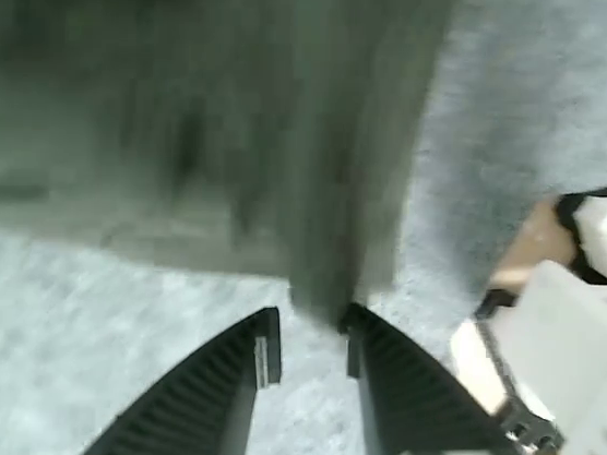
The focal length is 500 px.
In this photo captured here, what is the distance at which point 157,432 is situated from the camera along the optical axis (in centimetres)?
8.6

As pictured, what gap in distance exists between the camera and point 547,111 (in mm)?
153

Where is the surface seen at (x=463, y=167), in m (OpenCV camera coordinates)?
(0.050, -0.019, 0.156)

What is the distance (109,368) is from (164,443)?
0.361ft

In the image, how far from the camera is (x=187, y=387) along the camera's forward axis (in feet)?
0.325

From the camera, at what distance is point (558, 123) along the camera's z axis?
155 mm

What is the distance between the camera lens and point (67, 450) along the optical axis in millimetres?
198

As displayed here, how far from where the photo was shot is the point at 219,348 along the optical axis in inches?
4.45

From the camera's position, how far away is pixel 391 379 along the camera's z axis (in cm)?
10.1

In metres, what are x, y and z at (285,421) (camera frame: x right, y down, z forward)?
(-0.007, 0.075, 0.193)

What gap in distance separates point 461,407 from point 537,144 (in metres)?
0.099

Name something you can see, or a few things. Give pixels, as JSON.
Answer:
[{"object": "olive shirt", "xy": [236, 117]}]

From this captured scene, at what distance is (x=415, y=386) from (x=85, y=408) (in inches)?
5.67

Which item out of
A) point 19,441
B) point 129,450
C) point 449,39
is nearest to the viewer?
point 129,450

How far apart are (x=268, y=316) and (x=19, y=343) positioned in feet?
0.329

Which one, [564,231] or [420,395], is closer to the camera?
[420,395]

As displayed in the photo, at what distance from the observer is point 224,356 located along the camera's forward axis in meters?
0.110

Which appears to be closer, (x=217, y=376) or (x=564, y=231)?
(x=217, y=376)
